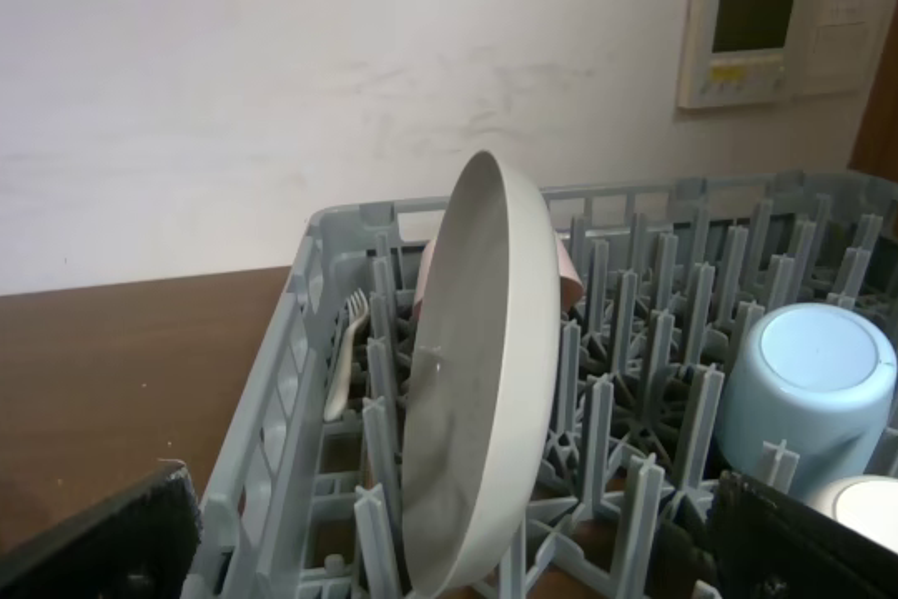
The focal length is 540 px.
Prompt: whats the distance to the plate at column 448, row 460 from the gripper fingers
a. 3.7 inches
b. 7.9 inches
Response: b

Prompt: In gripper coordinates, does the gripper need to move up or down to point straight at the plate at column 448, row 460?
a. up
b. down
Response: b

